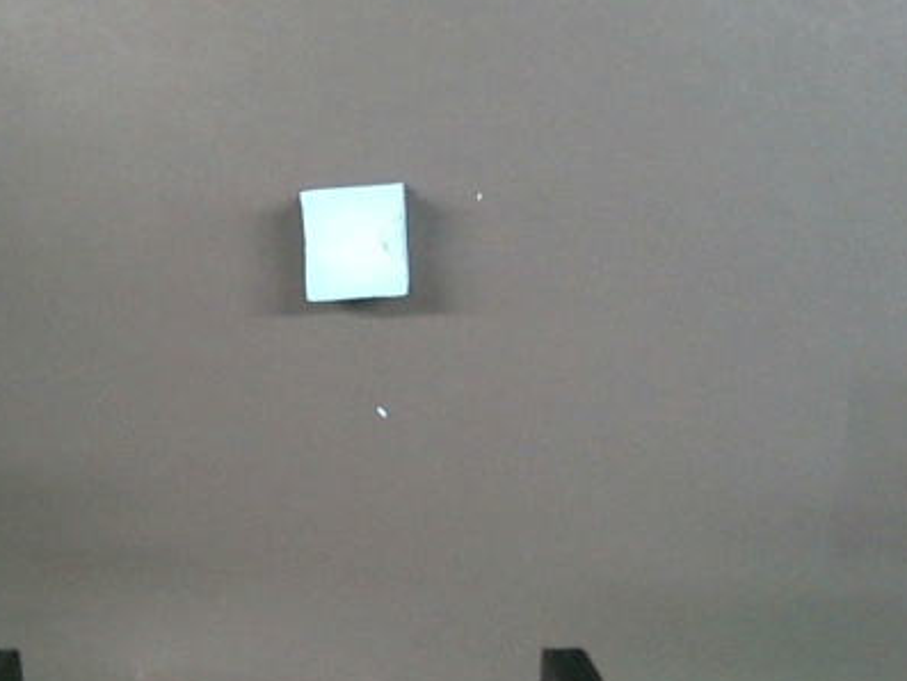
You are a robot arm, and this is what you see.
gripper aperture needed for the cube near [355, 227]?
Options: 0.038 meters | 0.057 meters | 0.085 meters
0.057 meters
